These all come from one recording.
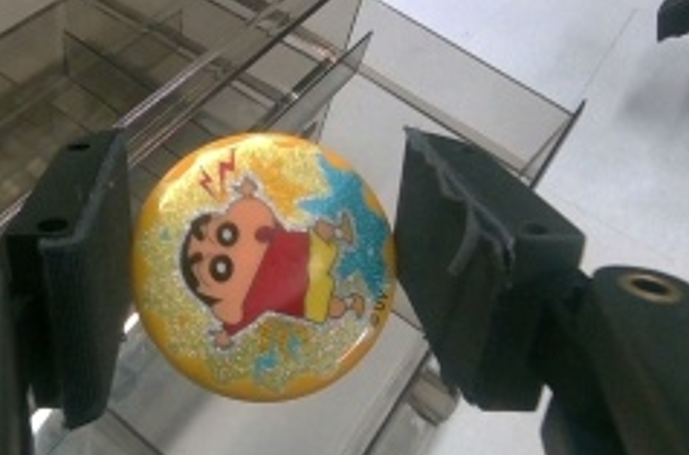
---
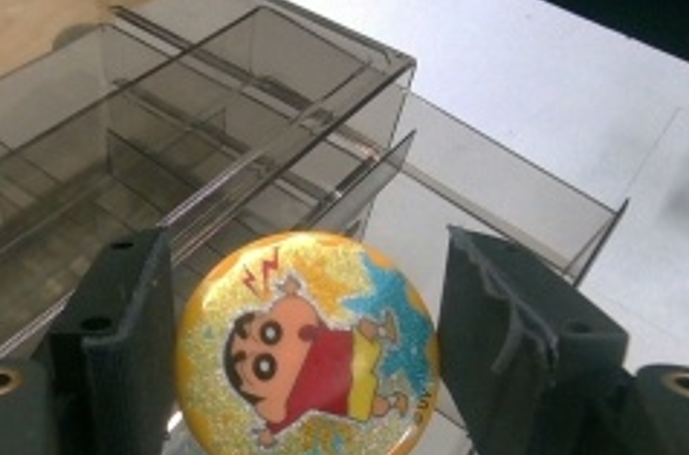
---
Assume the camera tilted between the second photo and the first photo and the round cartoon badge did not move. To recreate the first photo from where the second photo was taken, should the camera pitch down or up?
down
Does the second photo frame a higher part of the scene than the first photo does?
yes
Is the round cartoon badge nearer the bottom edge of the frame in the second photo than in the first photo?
yes
